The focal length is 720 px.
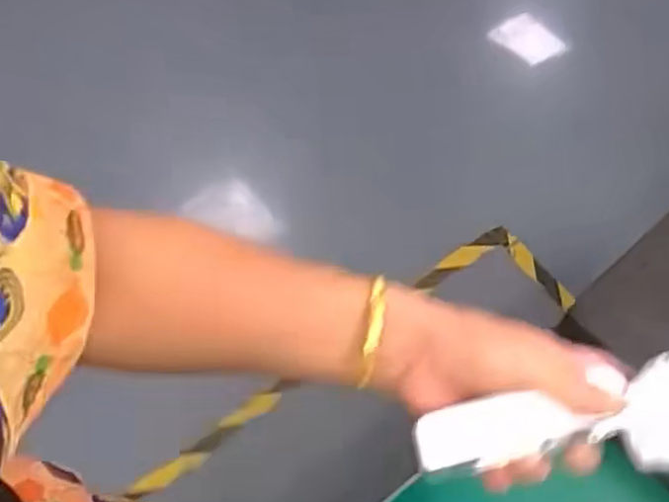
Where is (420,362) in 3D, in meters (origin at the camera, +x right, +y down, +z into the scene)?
(0.047, 0.058, 0.376)

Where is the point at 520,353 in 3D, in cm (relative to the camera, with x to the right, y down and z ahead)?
(9.8, 5.3, 36.6)

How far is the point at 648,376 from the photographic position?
362 mm

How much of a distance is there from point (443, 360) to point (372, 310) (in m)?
0.045

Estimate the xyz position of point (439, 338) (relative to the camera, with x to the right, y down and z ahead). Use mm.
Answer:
(57, 46, 377)

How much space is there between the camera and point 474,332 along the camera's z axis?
1.224 feet

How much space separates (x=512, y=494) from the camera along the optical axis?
0.563 meters

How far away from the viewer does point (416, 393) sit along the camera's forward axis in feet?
1.234

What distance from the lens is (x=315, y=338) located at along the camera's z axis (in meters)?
0.380

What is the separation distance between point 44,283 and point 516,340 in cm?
22.2

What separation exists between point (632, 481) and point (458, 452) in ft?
0.926

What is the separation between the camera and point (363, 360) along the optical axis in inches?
14.92

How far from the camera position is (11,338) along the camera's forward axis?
28.1cm

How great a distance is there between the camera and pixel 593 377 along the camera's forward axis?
349 mm

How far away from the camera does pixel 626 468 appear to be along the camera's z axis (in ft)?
1.830
